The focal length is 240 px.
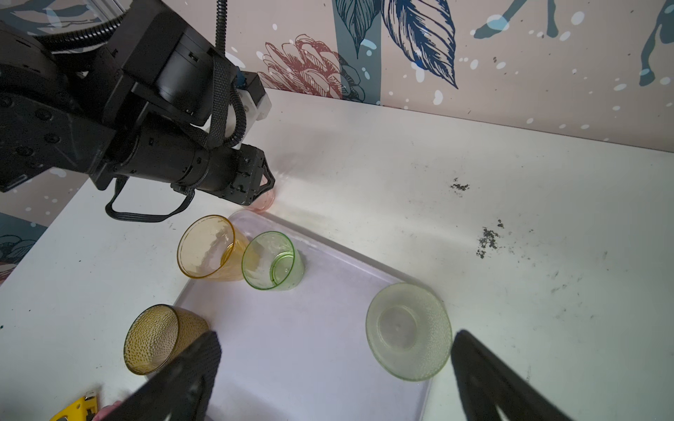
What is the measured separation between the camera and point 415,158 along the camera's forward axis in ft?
1.423

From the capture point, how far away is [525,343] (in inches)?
11.82

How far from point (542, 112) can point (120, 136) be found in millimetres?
574

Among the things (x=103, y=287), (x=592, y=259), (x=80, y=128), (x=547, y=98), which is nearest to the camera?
(x=80, y=128)

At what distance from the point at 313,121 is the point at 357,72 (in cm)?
12.8

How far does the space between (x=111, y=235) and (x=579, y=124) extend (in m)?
0.878

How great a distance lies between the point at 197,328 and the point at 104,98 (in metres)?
0.285

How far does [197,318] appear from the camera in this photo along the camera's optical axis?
0.339 metres

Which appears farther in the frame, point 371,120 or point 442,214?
point 371,120

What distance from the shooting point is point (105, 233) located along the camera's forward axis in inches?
18.59

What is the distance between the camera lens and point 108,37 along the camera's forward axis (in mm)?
165

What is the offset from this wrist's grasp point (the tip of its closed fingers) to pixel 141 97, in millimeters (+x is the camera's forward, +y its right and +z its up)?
(72, -135, 123)

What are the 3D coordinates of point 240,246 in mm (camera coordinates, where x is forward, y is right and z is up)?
(330, -133, -53)

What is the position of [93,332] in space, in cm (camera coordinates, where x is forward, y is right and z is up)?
(39.3, -40.3, -19.6)

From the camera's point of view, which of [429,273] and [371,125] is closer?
[429,273]

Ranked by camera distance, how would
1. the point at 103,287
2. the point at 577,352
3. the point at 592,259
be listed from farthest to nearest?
1. the point at 103,287
2. the point at 592,259
3. the point at 577,352

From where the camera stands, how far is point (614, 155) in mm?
379

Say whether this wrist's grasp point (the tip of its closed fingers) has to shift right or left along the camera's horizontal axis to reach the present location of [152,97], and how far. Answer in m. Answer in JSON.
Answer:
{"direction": "left", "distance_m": 0.130}

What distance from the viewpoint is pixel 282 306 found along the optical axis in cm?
36.2

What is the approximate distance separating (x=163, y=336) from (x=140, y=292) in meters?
0.118

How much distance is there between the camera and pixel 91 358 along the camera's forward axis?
37.6cm

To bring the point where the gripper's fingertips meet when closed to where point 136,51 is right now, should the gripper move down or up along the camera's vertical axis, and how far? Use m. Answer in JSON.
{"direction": "up", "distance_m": 0.145}

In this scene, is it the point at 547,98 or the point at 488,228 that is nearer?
the point at 488,228

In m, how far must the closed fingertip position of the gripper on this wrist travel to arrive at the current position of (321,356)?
0.273

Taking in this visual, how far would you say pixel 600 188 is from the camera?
36.2 centimetres

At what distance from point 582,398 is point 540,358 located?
4.9 centimetres

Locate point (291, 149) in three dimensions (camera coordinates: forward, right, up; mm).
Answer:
(486, -91, 109)
